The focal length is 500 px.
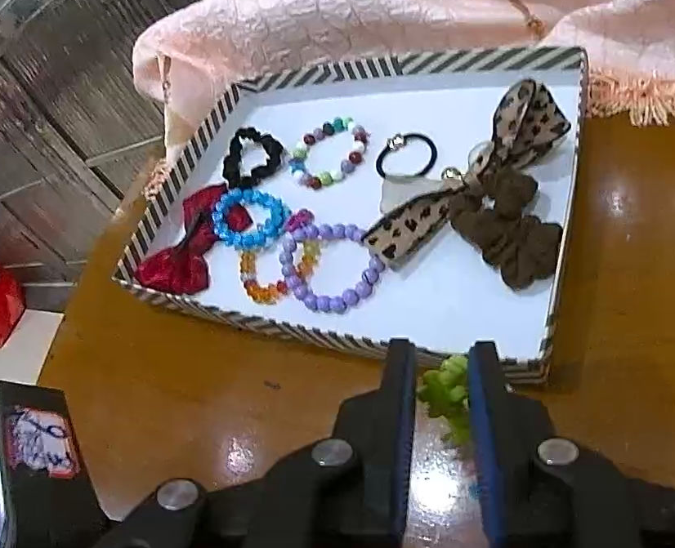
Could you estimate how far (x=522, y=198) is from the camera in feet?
0.860

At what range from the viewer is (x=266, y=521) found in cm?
6.9

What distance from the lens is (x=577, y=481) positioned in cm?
6.8

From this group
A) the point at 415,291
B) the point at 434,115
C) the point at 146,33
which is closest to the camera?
the point at 415,291

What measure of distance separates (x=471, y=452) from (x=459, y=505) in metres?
0.027

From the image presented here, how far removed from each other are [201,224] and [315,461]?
13.16 inches

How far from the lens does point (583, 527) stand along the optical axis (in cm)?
5.8

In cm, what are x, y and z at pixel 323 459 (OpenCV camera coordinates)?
(-0.3, 3.2, 8.2)

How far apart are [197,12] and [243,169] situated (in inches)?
6.92

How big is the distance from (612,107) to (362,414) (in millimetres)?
303

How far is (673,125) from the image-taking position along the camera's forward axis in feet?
0.861

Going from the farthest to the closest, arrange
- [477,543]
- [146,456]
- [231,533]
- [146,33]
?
[146,33] → [146,456] → [477,543] → [231,533]

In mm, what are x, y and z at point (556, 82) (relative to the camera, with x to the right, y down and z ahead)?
(153, -136, 313)

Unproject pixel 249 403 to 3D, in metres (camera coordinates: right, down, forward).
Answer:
(-0.056, 0.079, 0.300)

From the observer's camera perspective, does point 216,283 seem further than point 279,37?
No

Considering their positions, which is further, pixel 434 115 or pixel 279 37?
pixel 279 37

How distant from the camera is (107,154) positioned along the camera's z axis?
123.4 cm

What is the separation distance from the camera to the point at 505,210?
0.258 meters

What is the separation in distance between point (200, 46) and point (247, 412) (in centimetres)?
36.8

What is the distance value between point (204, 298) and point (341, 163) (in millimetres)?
143

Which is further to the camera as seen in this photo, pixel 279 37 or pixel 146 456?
pixel 279 37

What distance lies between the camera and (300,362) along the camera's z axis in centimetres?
29.9

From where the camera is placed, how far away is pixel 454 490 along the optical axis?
0.217 metres
